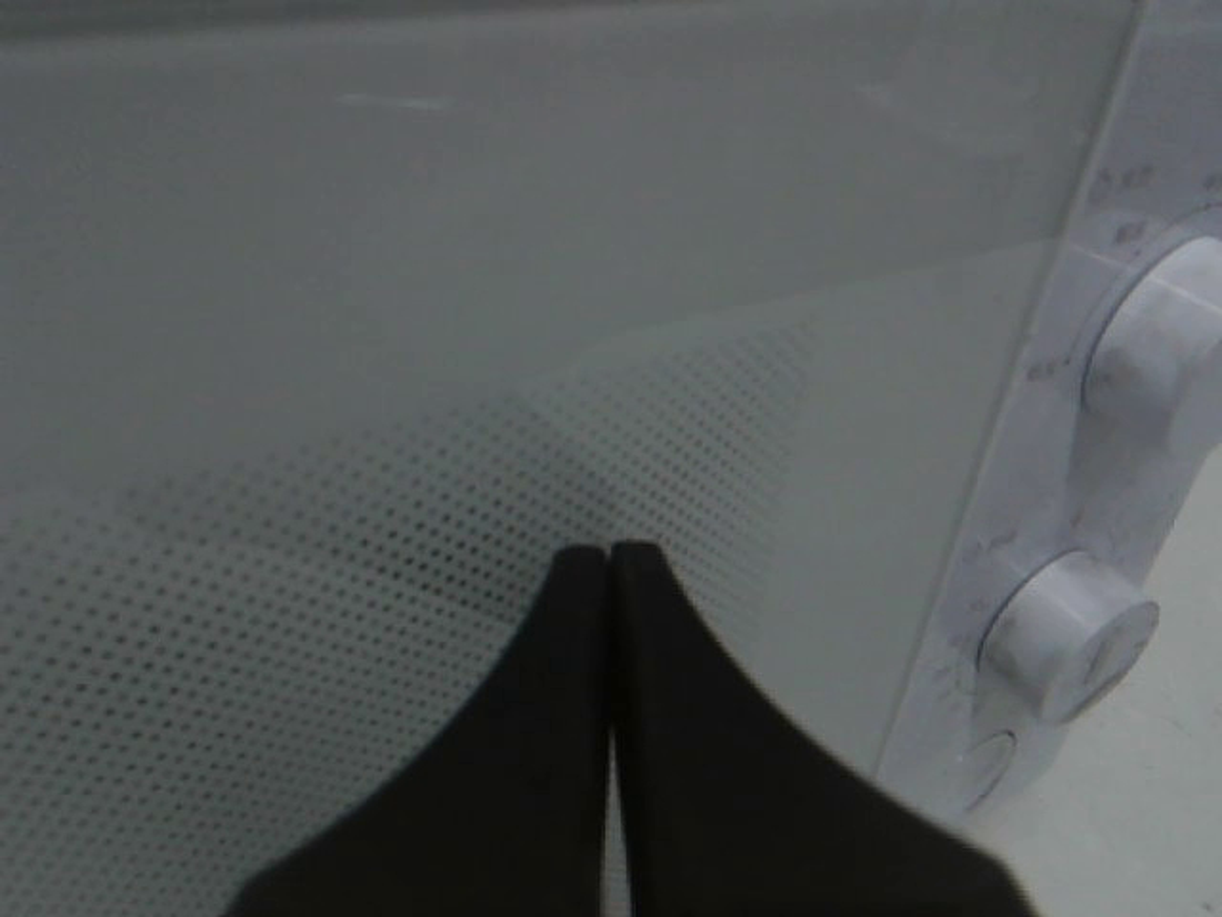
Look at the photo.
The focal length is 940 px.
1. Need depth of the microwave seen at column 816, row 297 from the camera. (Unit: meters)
0.127
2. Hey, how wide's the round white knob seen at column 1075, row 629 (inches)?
1.3
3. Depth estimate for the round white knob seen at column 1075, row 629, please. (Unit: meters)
0.196
